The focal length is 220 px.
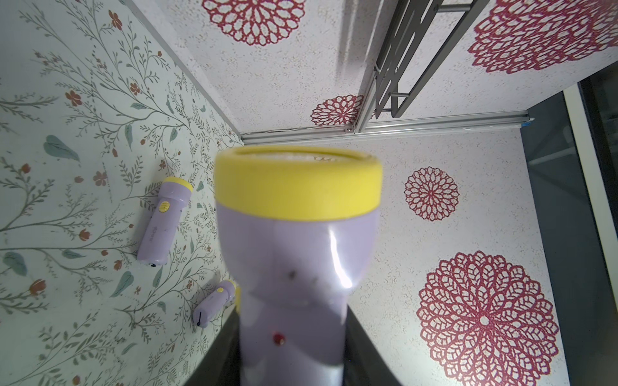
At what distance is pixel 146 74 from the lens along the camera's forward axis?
1.023ft

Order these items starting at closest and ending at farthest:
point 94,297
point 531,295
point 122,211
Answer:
point 94,297, point 122,211, point 531,295

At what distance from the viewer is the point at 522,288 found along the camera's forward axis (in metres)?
0.630

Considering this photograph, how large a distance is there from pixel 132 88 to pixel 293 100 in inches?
14.92

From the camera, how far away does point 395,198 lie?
722 millimetres

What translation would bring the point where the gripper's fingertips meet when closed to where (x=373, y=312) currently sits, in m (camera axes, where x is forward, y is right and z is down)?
(0.589, 0.251, 0.309)

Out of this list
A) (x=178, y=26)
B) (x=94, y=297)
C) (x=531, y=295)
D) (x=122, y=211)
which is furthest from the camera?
(x=531, y=295)

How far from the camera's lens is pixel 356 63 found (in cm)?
46.5

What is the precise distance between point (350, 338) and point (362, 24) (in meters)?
0.452

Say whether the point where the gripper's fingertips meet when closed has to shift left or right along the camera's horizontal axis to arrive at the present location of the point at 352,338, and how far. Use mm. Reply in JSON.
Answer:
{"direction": "right", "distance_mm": 19}

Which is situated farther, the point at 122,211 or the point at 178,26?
the point at 178,26

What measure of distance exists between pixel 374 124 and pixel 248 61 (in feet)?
1.499

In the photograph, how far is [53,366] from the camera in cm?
19.3

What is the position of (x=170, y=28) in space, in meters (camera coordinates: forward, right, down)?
(0.361, -0.207, -0.256)

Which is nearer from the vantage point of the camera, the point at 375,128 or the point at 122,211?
the point at 122,211

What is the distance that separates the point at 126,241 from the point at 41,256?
84 millimetres

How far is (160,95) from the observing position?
1.114 ft

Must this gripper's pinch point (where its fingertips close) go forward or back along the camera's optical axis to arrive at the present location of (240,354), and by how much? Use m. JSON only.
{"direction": "back", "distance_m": 0.023}

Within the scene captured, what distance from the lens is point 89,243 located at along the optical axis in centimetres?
22.7

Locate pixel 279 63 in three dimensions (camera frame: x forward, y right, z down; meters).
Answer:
(0.457, -0.031, -0.253)

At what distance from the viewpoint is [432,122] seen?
698mm

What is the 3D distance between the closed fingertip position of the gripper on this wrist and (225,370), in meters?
0.036

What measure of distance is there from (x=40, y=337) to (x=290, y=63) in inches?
20.01

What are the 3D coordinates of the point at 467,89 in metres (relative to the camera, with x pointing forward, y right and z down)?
(0.552, 0.442, -0.244)

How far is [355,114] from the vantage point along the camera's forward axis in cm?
67.0

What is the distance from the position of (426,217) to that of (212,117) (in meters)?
0.691

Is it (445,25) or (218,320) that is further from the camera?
(218,320)
